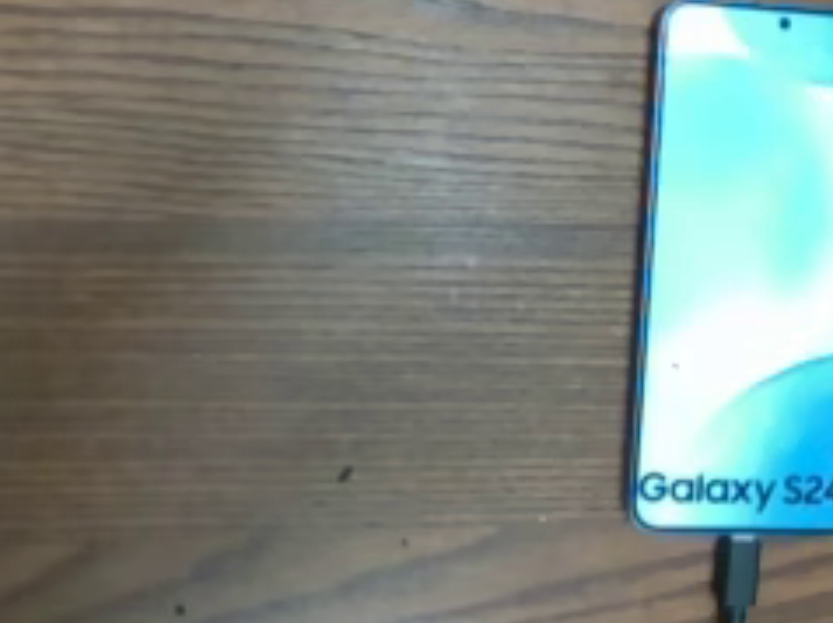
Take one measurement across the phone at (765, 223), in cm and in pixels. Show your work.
Real size ≈ 15.5 cm
Edge pixels: (743, 529), (781, 9)
Size in the image = √((781 - 743)² + (529 - 9)²) = 521 px
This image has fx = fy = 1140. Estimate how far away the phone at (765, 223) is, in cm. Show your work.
Depth = focal length · real size / size in the image = 1140 · 15.5 / 521 = 33.9 cm
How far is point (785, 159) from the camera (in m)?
0.337
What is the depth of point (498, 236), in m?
0.335
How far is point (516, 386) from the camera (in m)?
0.339
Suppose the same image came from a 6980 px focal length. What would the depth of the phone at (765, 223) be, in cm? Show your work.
Depth = focal length · real size / size in the image = 6980 · 15.5 / 521 = 207.7 cm
